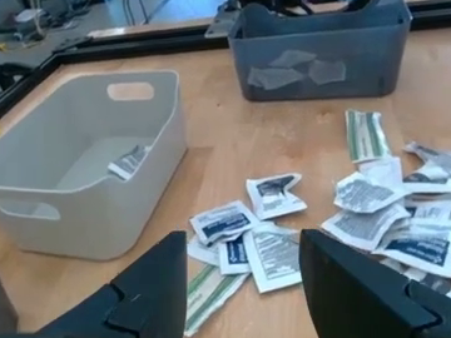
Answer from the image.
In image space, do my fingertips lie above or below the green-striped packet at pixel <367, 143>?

below

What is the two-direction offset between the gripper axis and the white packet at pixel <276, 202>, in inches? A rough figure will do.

2 in to the right and 3 in down

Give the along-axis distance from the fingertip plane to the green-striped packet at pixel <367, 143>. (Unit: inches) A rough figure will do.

about 11 in

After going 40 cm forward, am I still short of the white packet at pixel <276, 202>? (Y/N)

N

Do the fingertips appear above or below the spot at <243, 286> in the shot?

above

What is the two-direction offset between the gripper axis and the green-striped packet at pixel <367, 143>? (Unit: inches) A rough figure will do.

6 in to the right and 2 in down

